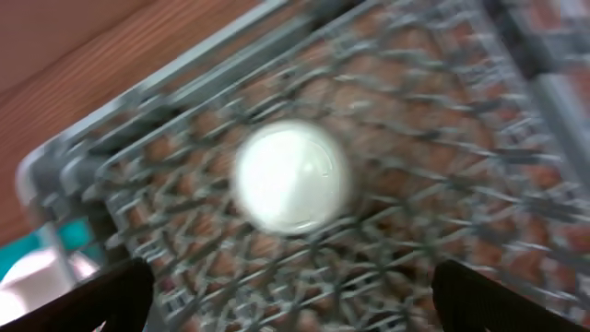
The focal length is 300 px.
Operator: what is distance of the bowl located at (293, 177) to the camera
Robot: 24.9 centimetres
